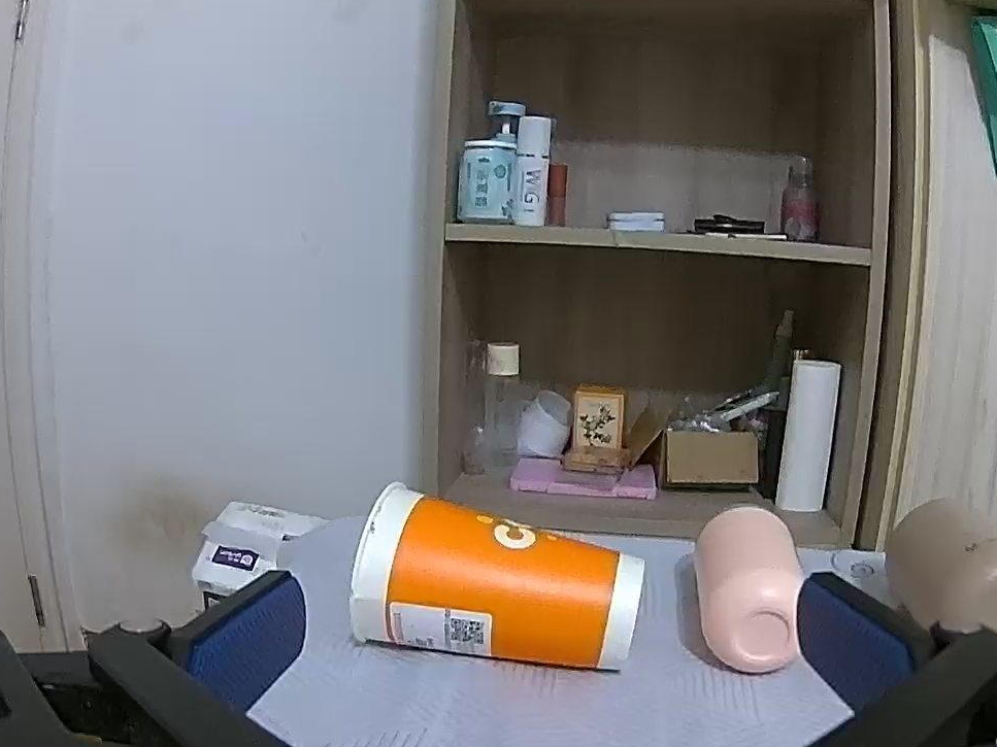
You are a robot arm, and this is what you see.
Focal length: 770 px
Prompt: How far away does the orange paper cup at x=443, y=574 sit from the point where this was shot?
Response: 35.6 centimetres

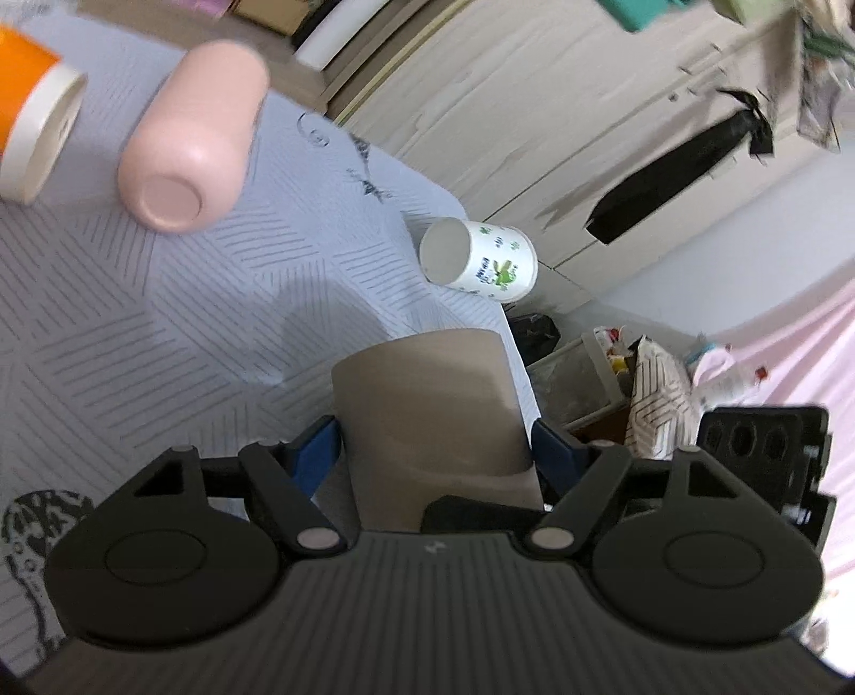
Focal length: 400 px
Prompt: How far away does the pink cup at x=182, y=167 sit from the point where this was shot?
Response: 12.0 centimetres

